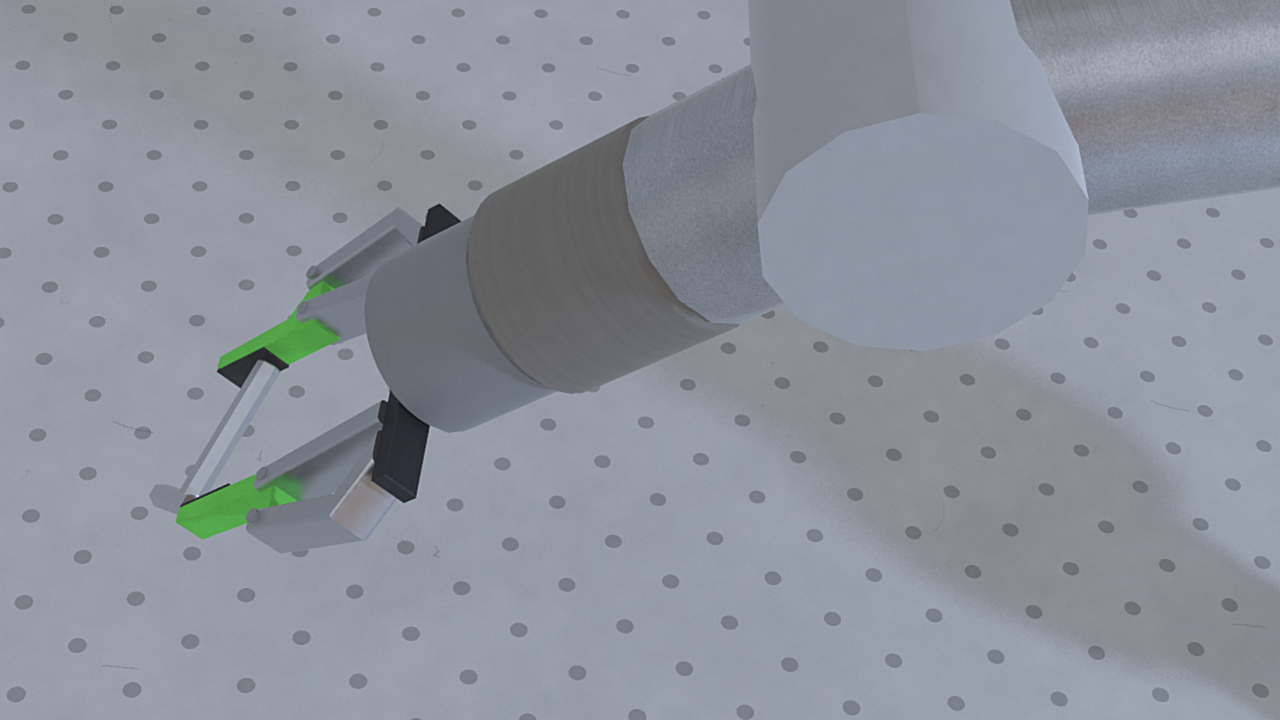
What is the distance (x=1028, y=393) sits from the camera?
3.380 feet

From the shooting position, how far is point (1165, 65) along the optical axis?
538 millimetres

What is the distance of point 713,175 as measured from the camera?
56.6 centimetres

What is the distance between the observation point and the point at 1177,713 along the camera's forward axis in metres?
0.917

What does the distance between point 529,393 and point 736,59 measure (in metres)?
0.570

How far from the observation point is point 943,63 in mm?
522

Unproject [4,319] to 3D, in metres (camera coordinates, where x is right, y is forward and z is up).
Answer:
(-0.286, 0.994, 0.018)

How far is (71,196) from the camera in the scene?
1050 mm

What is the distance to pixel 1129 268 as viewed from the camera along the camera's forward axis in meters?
1.095

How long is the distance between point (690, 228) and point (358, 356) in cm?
45.3

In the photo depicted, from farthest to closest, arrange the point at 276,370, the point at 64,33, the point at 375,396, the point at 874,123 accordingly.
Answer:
the point at 64,33 > the point at 375,396 > the point at 276,370 > the point at 874,123

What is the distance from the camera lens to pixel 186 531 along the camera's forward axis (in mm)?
925

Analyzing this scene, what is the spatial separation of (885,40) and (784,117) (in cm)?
3.0

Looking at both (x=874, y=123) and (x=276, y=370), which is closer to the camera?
(x=874, y=123)

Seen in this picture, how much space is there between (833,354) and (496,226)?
44.4cm

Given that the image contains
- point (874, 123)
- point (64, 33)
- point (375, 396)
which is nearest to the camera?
point (874, 123)

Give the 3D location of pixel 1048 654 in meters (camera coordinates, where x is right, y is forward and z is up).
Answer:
(0.172, 0.930, -0.124)

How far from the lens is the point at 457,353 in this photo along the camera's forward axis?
0.624 meters

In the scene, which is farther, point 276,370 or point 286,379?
point 286,379

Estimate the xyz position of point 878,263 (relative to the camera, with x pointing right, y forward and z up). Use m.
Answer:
(0.059, 0.545, 0.024)

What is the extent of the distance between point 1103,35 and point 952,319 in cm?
7.9

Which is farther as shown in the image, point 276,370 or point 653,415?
point 653,415

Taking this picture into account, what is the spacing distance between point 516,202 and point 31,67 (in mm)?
576
